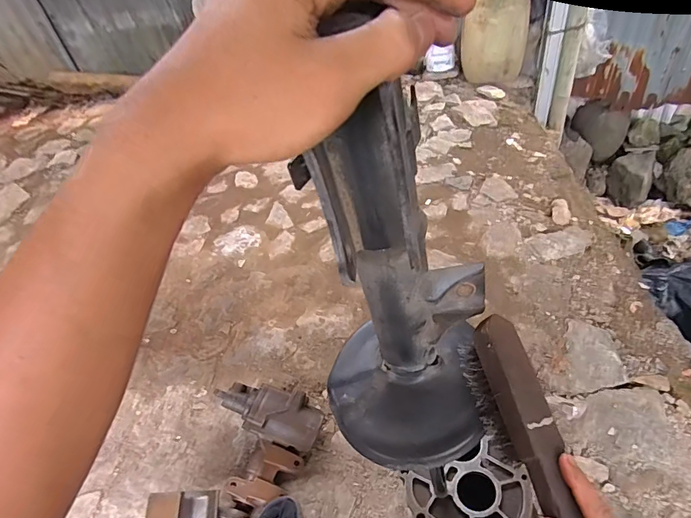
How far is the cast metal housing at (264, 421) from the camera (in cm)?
95.1
